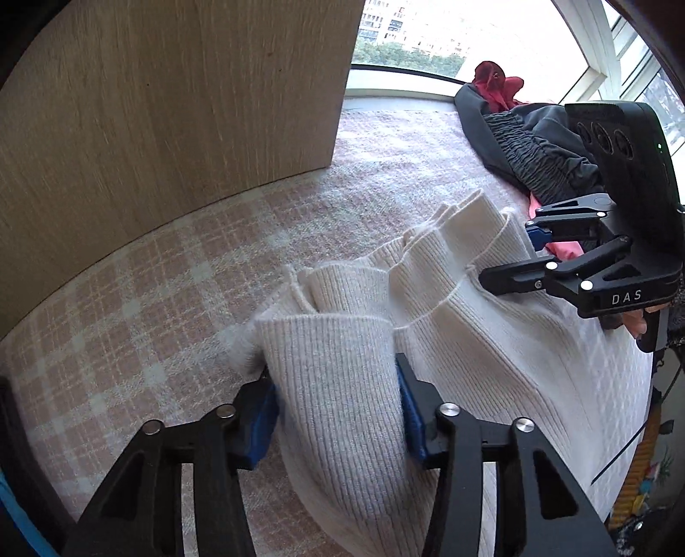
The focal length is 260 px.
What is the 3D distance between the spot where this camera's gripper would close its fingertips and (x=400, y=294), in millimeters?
48

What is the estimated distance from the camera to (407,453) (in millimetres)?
77

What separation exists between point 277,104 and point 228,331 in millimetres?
120

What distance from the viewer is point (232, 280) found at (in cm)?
12.7

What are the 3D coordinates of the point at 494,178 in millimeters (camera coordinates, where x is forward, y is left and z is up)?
(222, -163, 118)

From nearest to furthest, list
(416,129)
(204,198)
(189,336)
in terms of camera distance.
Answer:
(189,336) < (204,198) < (416,129)

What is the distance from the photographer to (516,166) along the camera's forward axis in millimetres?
212

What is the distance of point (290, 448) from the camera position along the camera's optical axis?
8.9 centimetres

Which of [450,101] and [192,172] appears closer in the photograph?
[192,172]

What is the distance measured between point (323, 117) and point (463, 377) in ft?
0.556

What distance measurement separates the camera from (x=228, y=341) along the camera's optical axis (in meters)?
0.115

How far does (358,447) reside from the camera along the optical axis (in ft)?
0.247

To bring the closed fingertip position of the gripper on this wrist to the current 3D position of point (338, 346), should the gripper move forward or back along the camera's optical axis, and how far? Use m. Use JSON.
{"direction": "back", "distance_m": 0.043}

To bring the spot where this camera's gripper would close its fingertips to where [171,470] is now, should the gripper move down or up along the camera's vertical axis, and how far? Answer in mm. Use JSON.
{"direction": "down", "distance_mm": 21}

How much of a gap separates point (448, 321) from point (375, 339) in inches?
2.31

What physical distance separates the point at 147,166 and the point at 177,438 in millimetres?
119

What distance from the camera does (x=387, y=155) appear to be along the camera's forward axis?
0.190 m

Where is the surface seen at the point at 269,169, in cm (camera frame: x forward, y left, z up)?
(14.5, 4.3, 7.4)

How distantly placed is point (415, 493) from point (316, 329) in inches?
2.88

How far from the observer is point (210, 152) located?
112 mm

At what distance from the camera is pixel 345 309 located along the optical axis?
10.0 centimetres

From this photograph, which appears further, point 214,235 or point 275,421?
point 214,235

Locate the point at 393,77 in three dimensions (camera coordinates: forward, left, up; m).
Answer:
(0.222, -0.062, 0.243)

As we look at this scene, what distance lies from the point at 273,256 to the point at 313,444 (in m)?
0.096

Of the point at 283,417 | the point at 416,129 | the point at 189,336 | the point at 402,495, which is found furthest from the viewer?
the point at 416,129

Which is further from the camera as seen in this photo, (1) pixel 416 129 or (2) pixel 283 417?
(1) pixel 416 129

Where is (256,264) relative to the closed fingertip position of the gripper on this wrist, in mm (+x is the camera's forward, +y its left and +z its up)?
(3, 43, 49)
